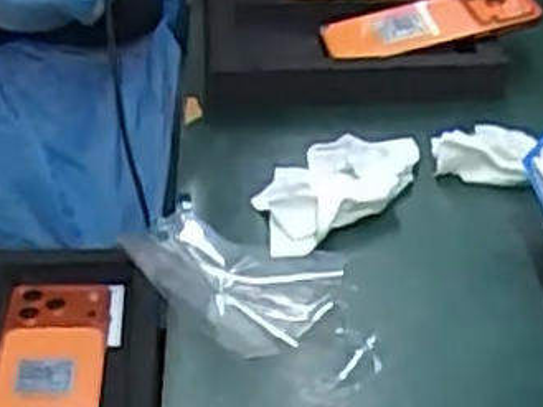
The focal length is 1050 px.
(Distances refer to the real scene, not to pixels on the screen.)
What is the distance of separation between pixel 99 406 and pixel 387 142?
26.0 cm

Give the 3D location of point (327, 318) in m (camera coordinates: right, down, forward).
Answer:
(0.031, 0.065, 0.578)

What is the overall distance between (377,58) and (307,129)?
0.290 ft

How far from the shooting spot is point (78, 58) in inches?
35.80

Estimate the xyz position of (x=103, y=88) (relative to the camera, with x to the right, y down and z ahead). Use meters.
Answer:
(-0.146, -0.098, 0.913)

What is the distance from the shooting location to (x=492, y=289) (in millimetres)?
604

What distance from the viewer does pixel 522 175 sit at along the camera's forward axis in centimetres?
67.7

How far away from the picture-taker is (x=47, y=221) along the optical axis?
91.5 cm

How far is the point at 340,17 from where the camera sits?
0.849 metres

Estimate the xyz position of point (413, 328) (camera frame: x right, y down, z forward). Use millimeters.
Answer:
(78, 70, 576)

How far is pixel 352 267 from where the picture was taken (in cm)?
61.0

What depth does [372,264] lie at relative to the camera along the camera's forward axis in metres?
0.618

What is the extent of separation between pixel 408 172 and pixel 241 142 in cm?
12.2

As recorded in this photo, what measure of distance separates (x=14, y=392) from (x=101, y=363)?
63mm

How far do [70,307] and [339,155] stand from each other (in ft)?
0.757

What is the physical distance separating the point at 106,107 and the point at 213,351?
0.428m

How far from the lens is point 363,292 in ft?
1.958

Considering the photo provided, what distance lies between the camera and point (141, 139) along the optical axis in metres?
1.004
